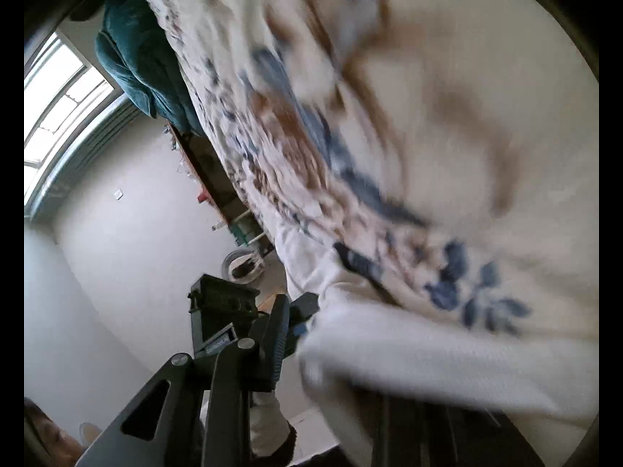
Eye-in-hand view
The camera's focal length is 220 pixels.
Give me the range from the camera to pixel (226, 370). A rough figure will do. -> 6 cm
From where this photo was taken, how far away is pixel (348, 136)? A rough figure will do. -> 8 cm
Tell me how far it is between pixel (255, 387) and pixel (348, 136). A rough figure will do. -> 10 cm
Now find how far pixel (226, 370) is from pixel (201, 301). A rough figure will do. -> 15 cm
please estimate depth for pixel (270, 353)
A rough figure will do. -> 8 cm
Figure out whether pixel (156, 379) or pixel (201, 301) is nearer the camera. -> pixel (156, 379)
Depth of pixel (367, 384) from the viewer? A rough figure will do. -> 8 cm
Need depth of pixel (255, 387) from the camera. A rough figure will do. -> 7 cm
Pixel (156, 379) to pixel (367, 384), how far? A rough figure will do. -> 9 cm
